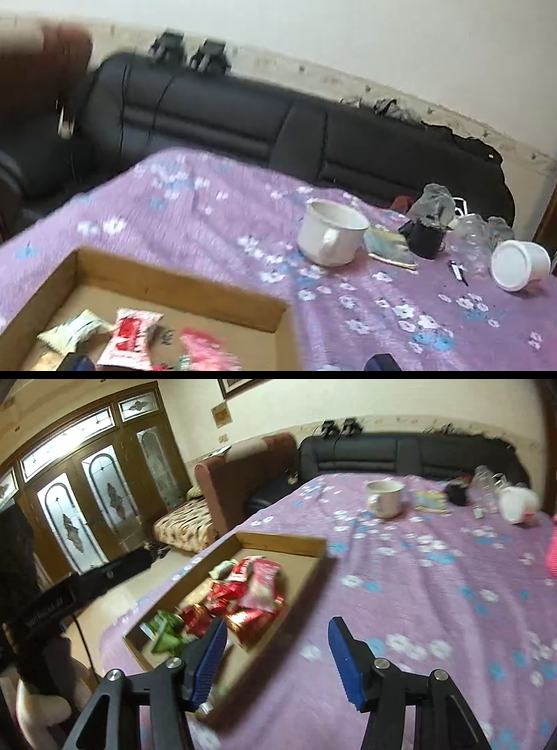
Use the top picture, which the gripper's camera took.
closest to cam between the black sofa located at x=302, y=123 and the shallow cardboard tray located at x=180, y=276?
the shallow cardboard tray
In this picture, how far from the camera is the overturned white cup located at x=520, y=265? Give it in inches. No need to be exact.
23 inches
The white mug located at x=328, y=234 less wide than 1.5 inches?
no
